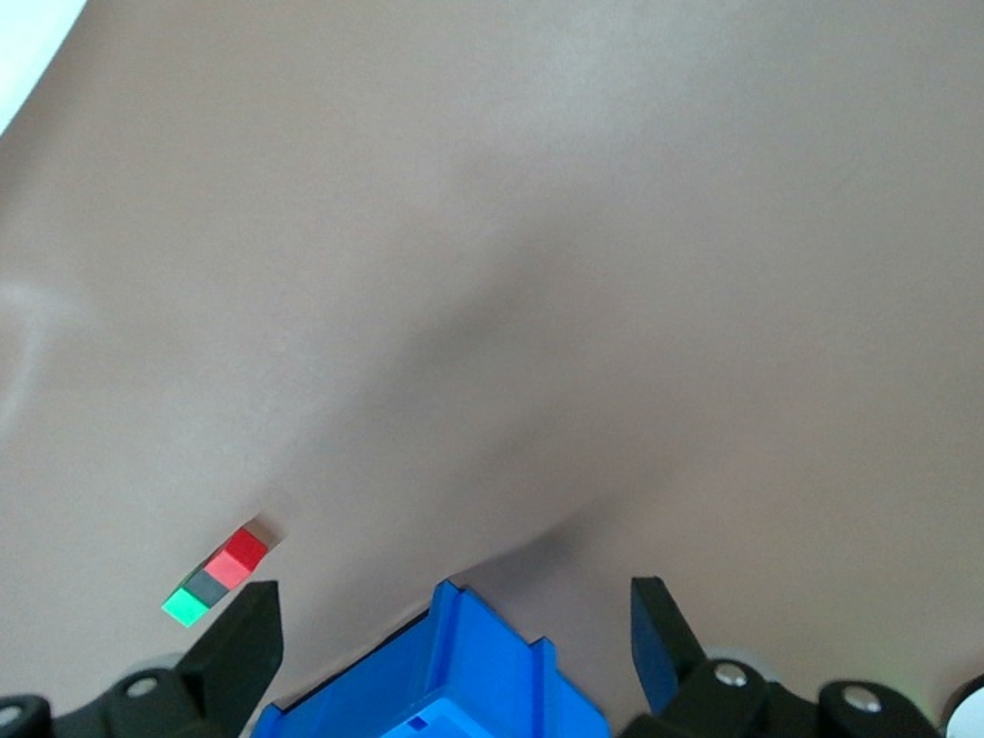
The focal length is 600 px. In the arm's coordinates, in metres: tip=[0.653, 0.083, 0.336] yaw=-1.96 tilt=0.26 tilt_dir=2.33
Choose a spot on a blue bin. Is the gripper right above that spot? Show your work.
Blue bin: at (458, 675)
Going straight down, the gripper lands at: (523, 298)
Offset right in the image ~ -0.044 m
Offset up in the image ~ -0.286 m
Image right, in the arm's axes = (cos(yaw), sin(yaw)) = (cos(-1.96), sin(-1.96)) = (-0.379, -0.925)
Image up, in the arm's axes = (-sin(yaw), cos(yaw)) = (0.925, -0.379)
Move = offset right * image right + offset up * image up = -0.044 * (-0.379, -0.925) + (-0.286) * (0.925, -0.379) = (-0.248, 0.149) m
Target = tip + move = (0.653, 0.083) + (-0.248, 0.149) = (0.405, 0.232) m
Length of the move = sqrt((-0.248)**2 + 0.149**2) = 0.289 m
Lined up (within 0.02 m)? 0.289 >= 0.02, so no
